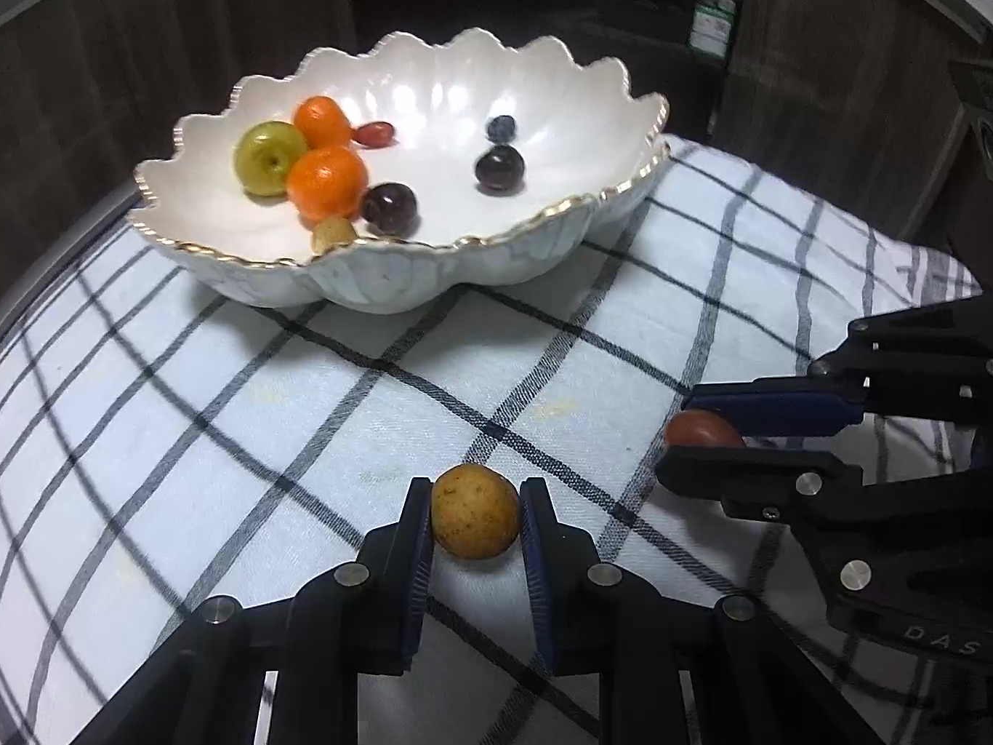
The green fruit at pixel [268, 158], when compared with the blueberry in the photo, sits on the left.
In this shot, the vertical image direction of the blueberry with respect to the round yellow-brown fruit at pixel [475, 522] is up.
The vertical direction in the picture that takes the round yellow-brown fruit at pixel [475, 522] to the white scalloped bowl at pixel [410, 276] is up.
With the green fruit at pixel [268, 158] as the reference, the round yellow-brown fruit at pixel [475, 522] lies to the right in the picture.
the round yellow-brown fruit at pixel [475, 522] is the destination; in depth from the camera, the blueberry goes closer
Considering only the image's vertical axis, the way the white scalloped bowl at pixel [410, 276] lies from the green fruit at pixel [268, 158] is down.
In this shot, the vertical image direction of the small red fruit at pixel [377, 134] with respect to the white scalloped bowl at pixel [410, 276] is up.
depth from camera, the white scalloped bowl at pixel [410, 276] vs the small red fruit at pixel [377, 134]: closer
